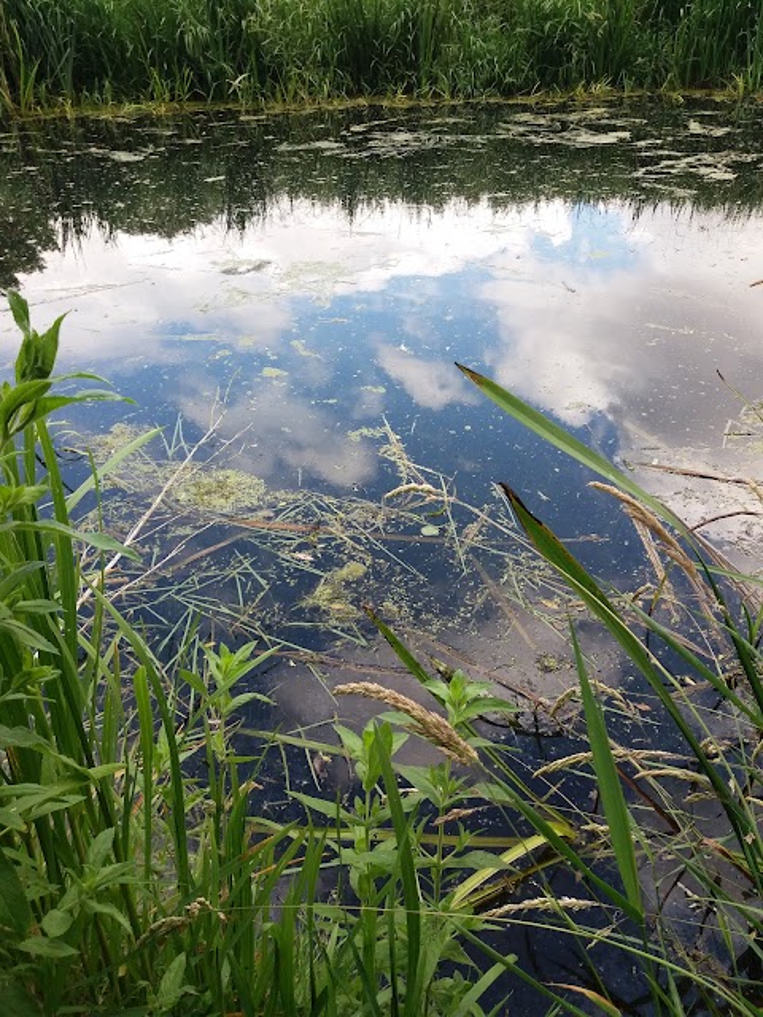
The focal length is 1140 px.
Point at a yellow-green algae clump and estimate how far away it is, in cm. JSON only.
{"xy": [221, 490], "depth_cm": 305.1}
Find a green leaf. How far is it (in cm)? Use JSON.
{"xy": [611, 785], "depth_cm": 120.7}
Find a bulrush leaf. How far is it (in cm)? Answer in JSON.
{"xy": [569, 445], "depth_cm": 126.0}
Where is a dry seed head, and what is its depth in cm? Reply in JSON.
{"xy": [418, 719], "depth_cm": 127.5}
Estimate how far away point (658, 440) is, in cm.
321.3
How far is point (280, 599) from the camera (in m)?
2.60
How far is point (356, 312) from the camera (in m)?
4.23
